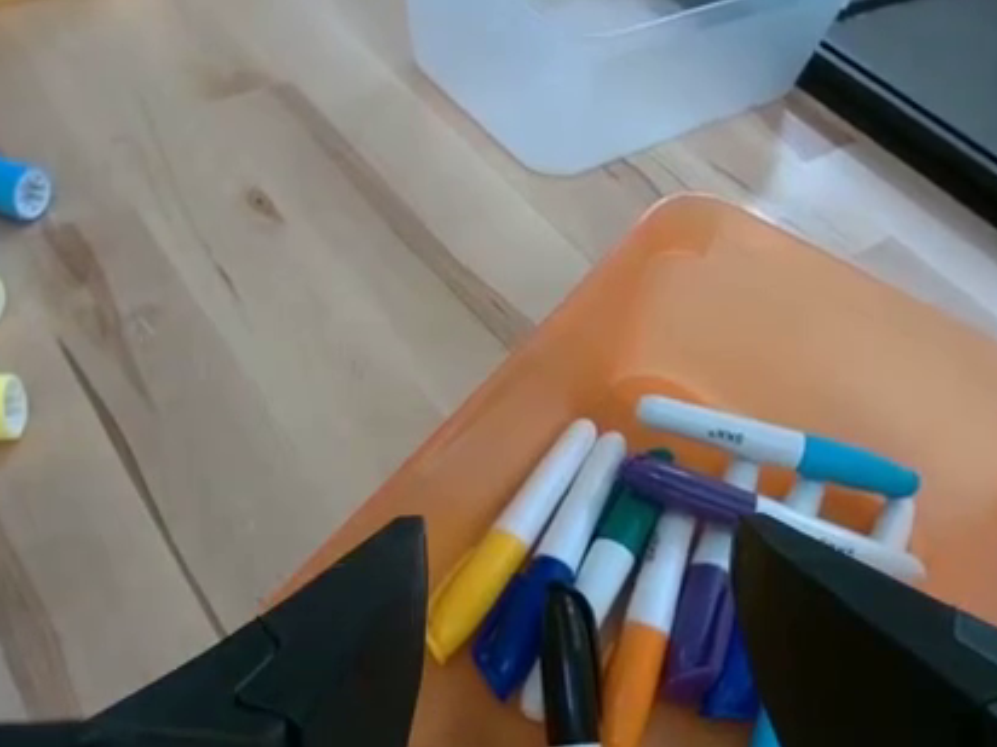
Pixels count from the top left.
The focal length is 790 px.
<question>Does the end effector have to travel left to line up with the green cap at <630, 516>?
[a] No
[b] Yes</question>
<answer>[a] No</answer>
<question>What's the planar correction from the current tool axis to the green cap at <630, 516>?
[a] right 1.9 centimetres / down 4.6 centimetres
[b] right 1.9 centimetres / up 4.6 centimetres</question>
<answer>[a] right 1.9 centimetres / down 4.6 centimetres</answer>
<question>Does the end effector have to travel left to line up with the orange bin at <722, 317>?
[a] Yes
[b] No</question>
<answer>[b] No</answer>
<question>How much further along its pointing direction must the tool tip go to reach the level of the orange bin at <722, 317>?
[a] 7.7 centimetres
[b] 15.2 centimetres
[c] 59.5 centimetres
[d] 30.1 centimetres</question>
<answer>[b] 15.2 centimetres</answer>
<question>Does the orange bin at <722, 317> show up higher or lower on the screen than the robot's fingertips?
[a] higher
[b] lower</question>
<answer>[a] higher</answer>
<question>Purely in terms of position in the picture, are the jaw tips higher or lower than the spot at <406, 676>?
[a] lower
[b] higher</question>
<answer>[b] higher</answer>
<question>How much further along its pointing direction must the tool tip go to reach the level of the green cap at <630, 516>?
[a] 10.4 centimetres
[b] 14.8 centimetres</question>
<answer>[a] 10.4 centimetres</answer>
